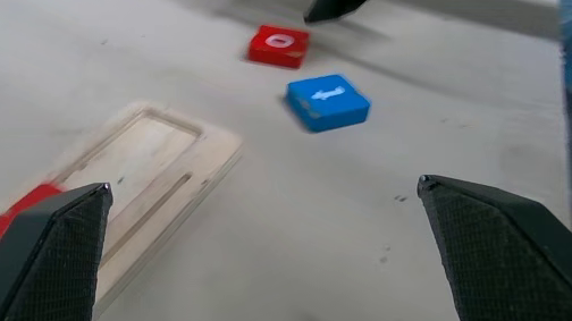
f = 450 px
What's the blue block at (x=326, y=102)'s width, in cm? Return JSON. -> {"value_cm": 3.3}
